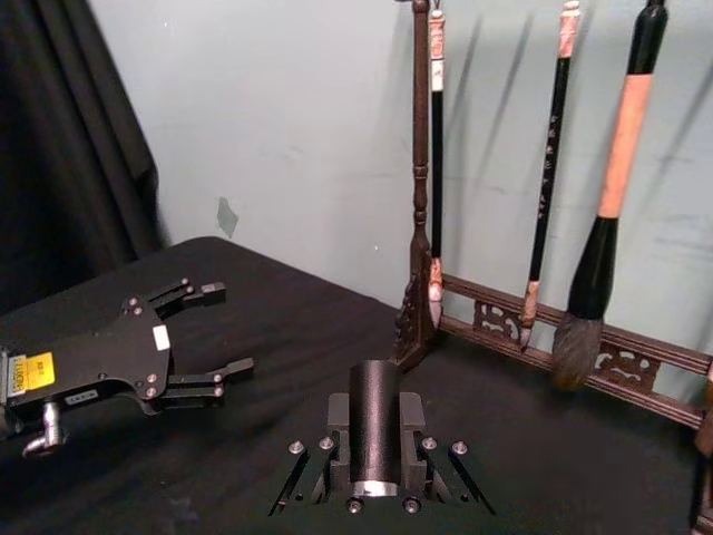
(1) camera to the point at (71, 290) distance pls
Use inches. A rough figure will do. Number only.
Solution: 26
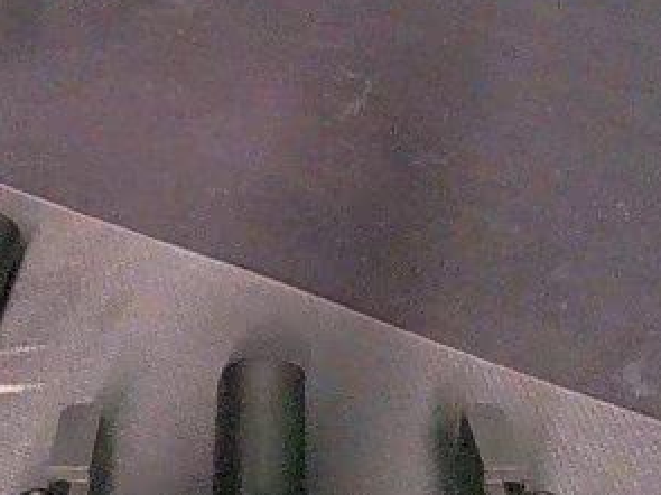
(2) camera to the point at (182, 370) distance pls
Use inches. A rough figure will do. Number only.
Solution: 8
